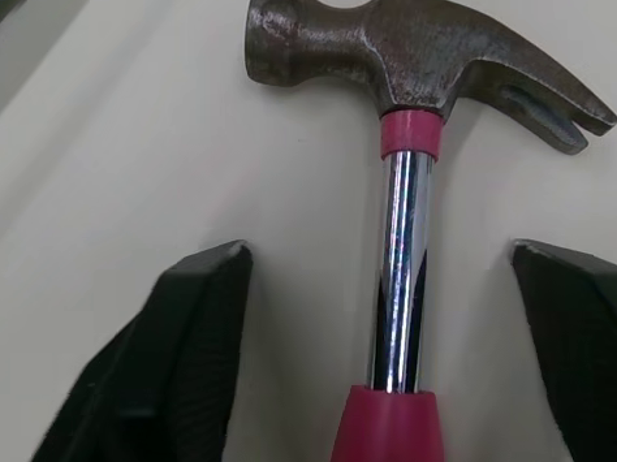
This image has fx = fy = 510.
depth reading for pixel <392, 260> (centimeters): 9.1
line length pixel <234, 422> to pixel <464, 297> (centimeters): 4.9
pixel <300, 241> depth from viewpoint (centimeters): 10.3
distance from camera to pixel <464, 297> (centimeters): 9.8
pixel <300, 241> to pixel <462, 30> dist (centimeters): 5.2
depth of pixel <274, 12> (centimeters): 9.7
Distance (pixel <392, 260>, pixel <505, 35>) (centimeters): 4.8
camera range to pixel <462, 30> (centimeters): 9.3
